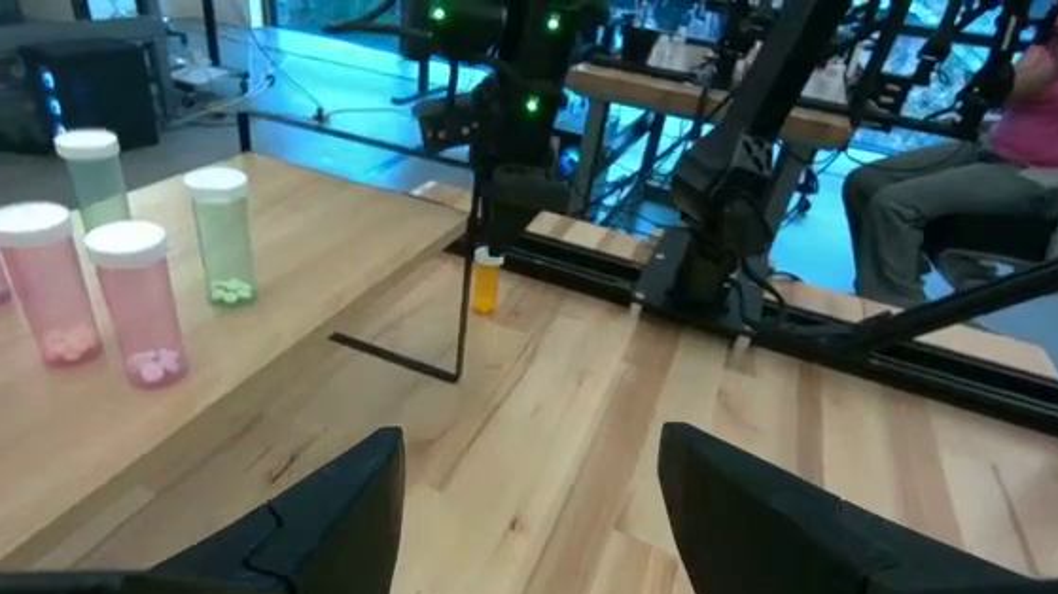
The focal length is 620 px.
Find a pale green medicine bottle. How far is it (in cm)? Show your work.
Pixel: (214, 186)
Edge pixels: (214, 167), (227, 304)
Size in pixels = √((227 − 214)² + (304 − 167)²) = 138 px
Actual size ≈ 6.5 cm
Distance from the camera = focal length × actual size ÷ size in pixels = 620 × 6.5 ÷ 138 = 29.2 cm
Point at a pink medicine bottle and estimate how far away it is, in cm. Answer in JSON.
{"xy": [125, 244], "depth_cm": 21.5}
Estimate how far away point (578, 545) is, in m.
0.384
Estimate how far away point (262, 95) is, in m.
3.711
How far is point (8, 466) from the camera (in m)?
0.205
